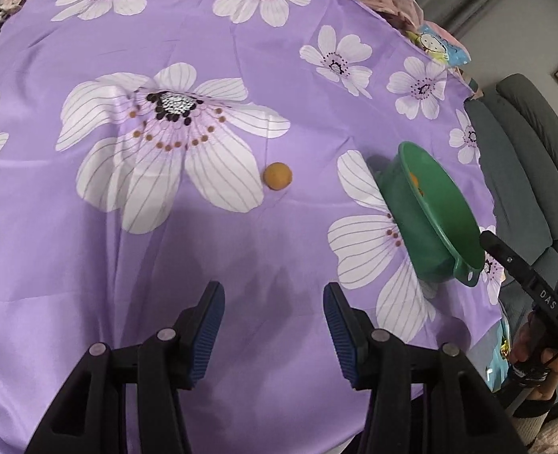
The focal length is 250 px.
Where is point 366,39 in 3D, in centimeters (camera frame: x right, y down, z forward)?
(23.9, -50.6, 49.0)

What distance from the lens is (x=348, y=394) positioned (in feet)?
0.51

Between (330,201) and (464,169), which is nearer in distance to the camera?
(330,201)

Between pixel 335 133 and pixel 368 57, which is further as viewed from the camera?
pixel 368 57

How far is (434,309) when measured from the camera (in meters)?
0.23

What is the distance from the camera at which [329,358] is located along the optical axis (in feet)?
0.56

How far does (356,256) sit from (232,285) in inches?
5.09

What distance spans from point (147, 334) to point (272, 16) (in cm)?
60.2

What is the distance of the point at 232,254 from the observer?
18.0 centimetres

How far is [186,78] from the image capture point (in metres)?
0.24

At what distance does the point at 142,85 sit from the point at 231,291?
223 millimetres

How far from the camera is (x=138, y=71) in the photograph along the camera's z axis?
0.701 feet

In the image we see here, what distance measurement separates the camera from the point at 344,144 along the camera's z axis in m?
0.28

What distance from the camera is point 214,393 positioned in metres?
0.12

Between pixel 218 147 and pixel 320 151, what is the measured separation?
115mm

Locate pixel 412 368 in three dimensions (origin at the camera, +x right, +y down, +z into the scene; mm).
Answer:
(45, 47, 63)

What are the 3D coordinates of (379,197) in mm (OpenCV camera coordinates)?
(113, -33, 259)

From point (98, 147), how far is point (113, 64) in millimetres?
177

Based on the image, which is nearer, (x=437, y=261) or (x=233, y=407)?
(x=233, y=407)

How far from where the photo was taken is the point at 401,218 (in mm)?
243

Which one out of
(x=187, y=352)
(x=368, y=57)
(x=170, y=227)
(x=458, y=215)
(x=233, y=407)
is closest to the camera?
(x=187, y=352)

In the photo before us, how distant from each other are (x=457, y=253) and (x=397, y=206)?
8.5 centimetres

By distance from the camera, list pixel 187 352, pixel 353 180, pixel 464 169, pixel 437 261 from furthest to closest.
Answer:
pixel 464 169, pixel 353 180, pixel 437 261, pixel 187 352
